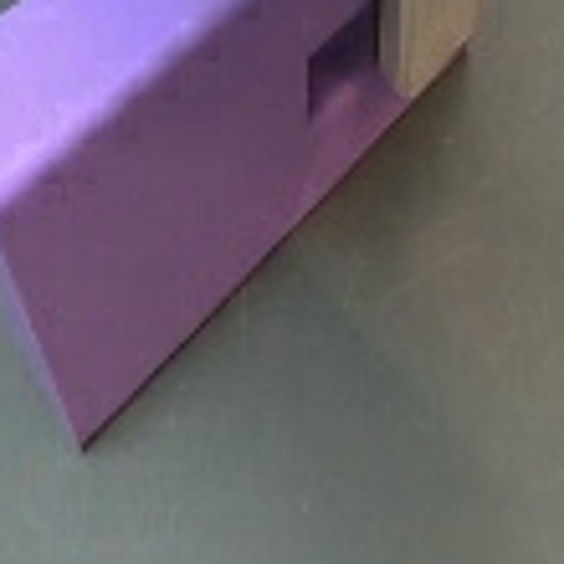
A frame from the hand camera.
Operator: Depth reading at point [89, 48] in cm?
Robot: The camera is 11 centimeters from point [89, 48].
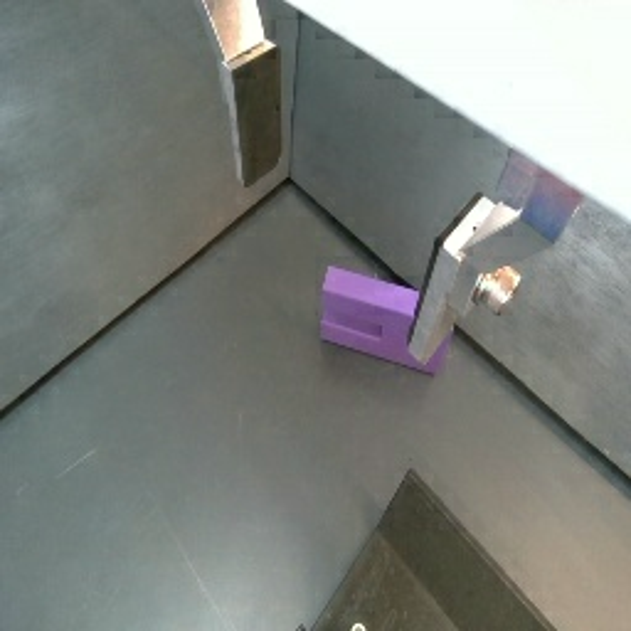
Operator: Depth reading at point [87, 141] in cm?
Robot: The camera is 32 centimeters from point [87, 141].
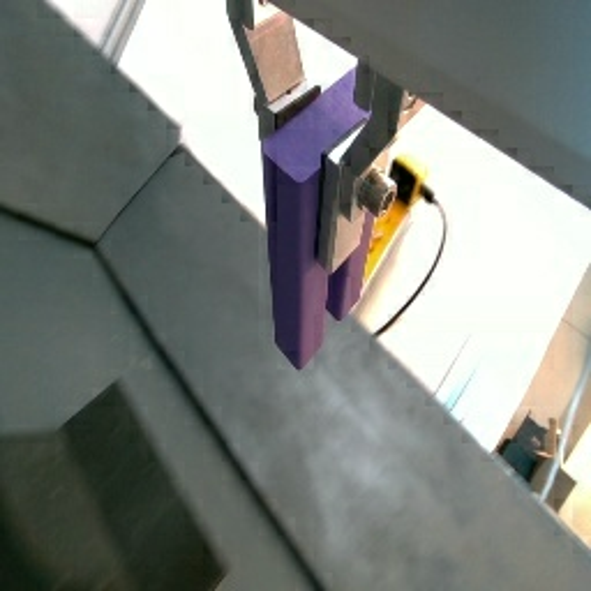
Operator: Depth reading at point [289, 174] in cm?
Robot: The camera is 12 centimeters from point [289, 174].
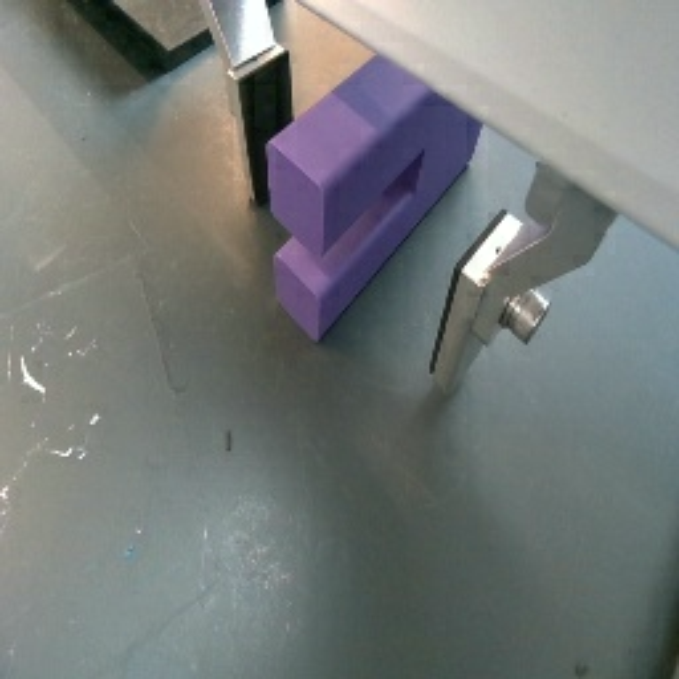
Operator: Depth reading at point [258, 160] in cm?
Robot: The camera is 17 centimeters from point [258, 160].
